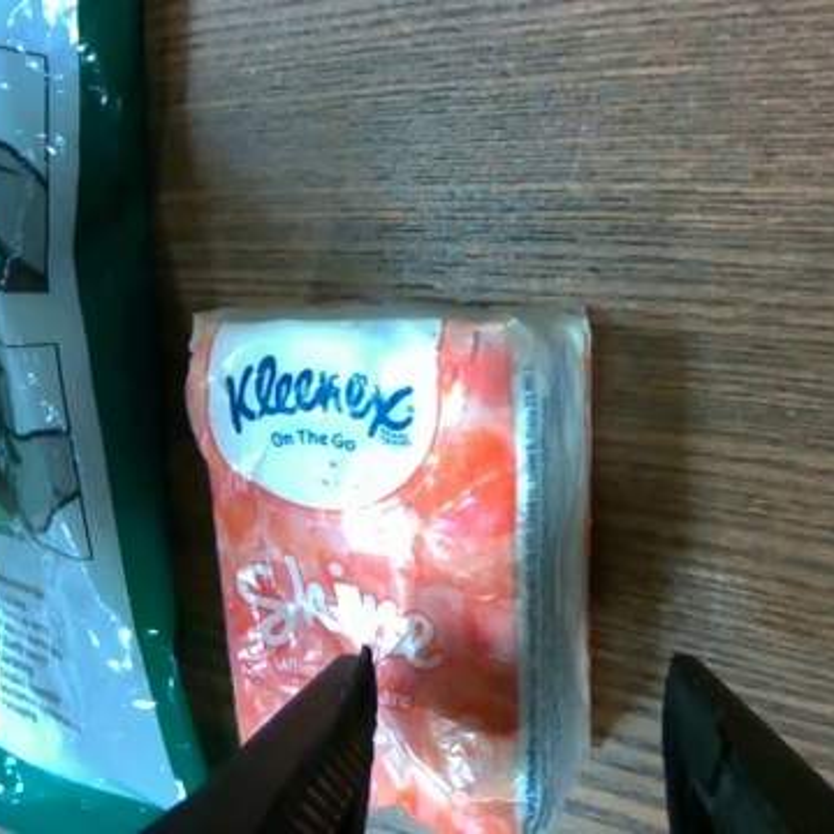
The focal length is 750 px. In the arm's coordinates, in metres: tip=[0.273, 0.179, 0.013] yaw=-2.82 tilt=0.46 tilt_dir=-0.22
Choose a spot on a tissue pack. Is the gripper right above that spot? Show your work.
Tissue pack: at (399, 533)
Where the gripper would land: (516, 691)
Gap right in the picture ≈ -0.015 m
Gap up in the picture ≈ 0.020 m
Picture right, in the arm's axes = (cos(yaw), sin(yaw)) = (cos(-2.82), sin(-2.82)) = (-0.949, -0.316)
Picture up, in the arm's axes = (-sin(yaw), cos(yaw)) = (0.316, -0.949)
Move = gap right * picture right + gap up * picture up = -0.015 * (-0.949, -0.316) + 0.020 * (0.316, -0.949) = (0.021, -0.014) m
Goal = tip + move = (0.273, 0.179) + (0.021, -0.014) = (0.294, 0.165) m
Length of the move = sqrt(0.021^2 + (-0.014)^2) = 0.025 m
Lined up (within 0.02 m)? 0.025 >= 0.02, so no
